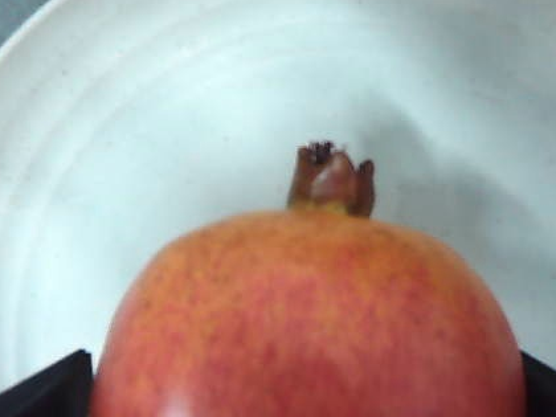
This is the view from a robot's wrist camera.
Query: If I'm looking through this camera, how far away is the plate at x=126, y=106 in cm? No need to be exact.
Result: Around 15 cm.
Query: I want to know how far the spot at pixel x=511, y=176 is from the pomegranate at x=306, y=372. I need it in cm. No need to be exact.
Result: Around 8 cm.
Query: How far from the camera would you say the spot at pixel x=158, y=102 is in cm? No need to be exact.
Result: Around 15 cm.
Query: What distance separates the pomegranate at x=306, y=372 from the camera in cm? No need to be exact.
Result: Around 8 cm.
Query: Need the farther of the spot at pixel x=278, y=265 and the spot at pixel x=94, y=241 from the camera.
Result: The spot at pixel x=94, y=241.
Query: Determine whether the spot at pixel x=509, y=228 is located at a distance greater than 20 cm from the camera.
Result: No.
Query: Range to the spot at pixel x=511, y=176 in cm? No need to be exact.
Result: Around 14 cm.
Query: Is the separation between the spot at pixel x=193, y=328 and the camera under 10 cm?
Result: Yes.
